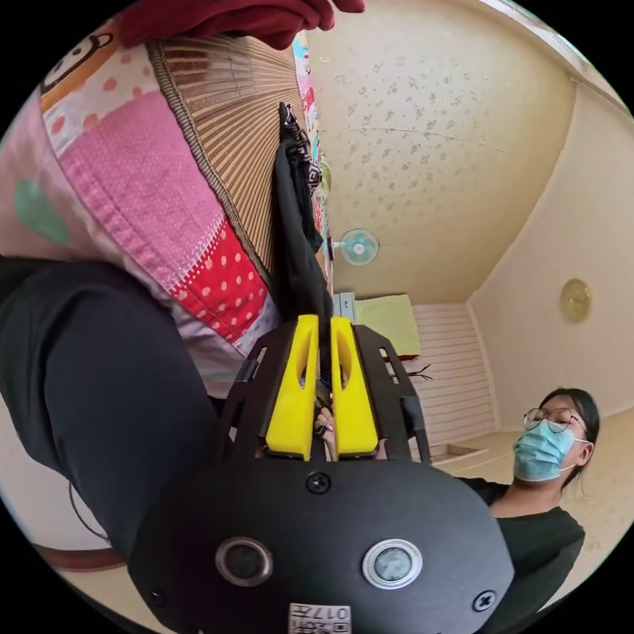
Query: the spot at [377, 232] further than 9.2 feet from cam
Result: No.
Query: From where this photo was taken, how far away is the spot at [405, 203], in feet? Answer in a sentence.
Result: The range from the camera to the spot at [405, 203] is 5.9 feet.
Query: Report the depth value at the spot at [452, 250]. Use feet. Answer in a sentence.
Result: The spot at [452, 250] appears at a camera distance of 7.3 feet.
